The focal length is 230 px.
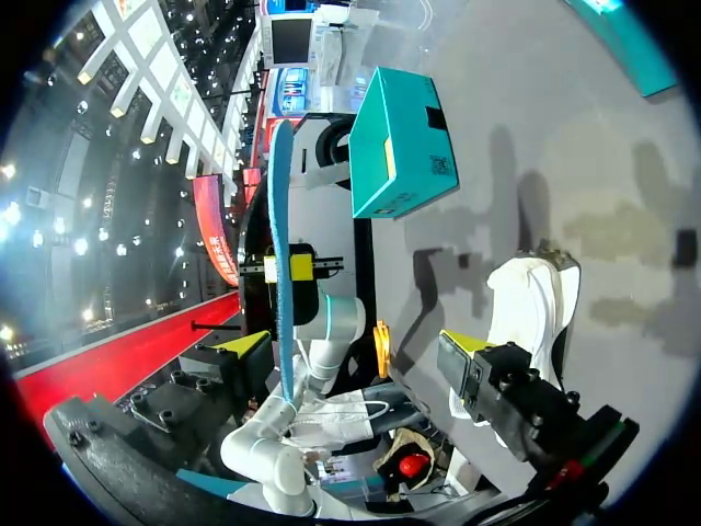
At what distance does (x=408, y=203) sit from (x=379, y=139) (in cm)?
33.5

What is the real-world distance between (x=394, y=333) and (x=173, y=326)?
22.481 feet

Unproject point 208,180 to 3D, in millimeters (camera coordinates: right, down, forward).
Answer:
(-4730, -2329, 6154)

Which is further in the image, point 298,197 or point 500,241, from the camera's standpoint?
point 298,197

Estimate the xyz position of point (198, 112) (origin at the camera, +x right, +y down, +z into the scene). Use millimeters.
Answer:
(-5325, -4764, 5476)

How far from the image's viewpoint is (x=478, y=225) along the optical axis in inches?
14.83

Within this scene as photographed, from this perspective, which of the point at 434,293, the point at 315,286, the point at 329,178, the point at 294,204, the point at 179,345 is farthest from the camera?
the point at 179,345

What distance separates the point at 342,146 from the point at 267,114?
5805mm

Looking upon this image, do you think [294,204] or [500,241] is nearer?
[500,241]

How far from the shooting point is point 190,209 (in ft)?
19.684

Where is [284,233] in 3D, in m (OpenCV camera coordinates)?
(-0.055, -0.014, 0.174)

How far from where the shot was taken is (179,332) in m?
4.951

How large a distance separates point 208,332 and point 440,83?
814.1 centimetres

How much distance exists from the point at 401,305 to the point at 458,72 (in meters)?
0.684

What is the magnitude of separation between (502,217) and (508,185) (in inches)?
2.07

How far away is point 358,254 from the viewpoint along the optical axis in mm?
2778

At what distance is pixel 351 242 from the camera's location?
2.761 meters

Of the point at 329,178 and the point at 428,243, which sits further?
the point at 329,178

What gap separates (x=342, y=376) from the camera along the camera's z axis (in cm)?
255.7

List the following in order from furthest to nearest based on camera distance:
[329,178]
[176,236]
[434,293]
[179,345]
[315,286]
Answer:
[176,236], [179,345], [329,178], [434,293], [315,286]

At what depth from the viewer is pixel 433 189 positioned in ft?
1.489

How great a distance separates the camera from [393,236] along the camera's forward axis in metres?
0.791

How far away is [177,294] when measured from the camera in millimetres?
5349
